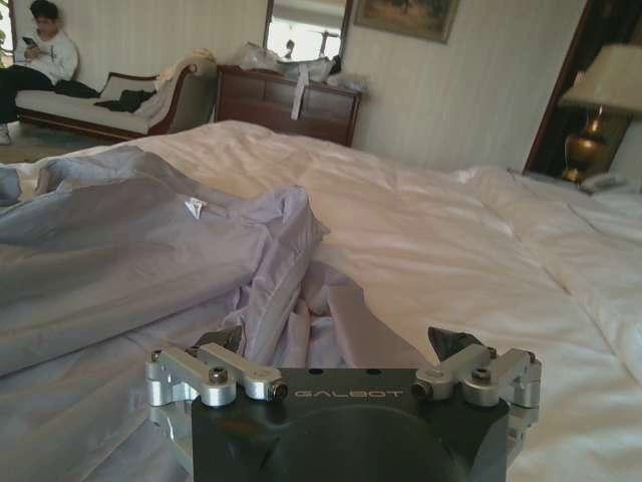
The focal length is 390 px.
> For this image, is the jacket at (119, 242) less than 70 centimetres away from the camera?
Yes
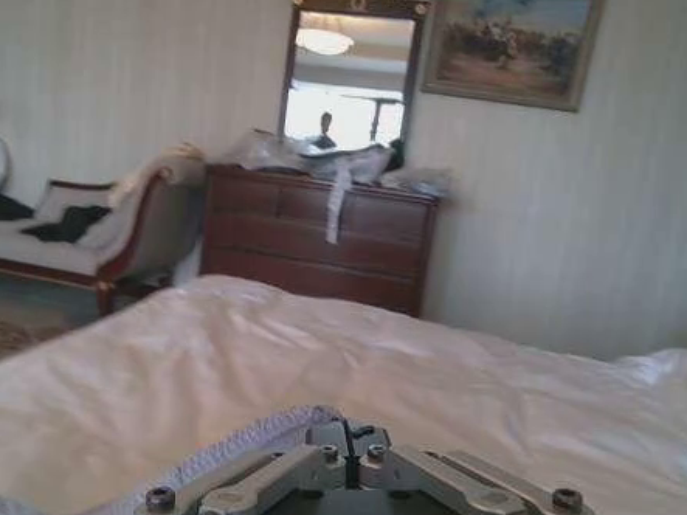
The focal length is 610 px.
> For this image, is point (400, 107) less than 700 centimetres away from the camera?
Yes
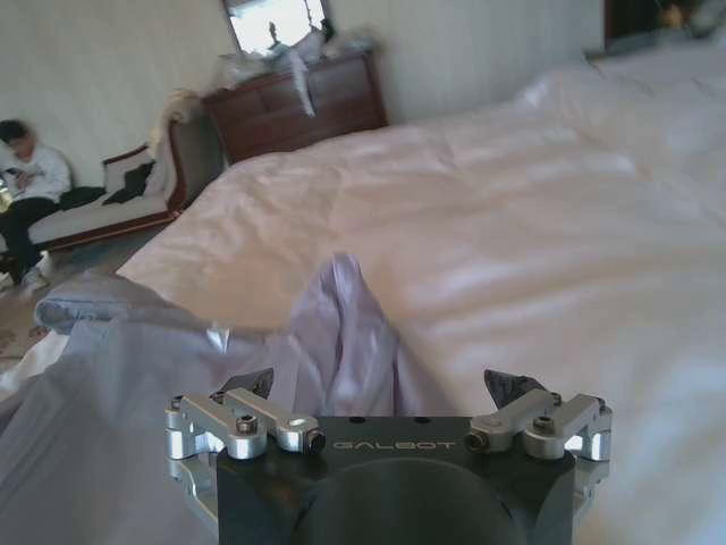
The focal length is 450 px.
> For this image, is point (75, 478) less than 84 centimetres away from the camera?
Yes
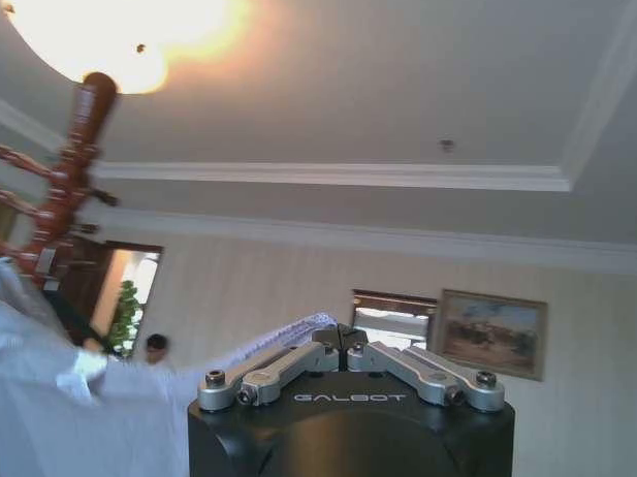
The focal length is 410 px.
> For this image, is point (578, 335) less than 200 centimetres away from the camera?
No
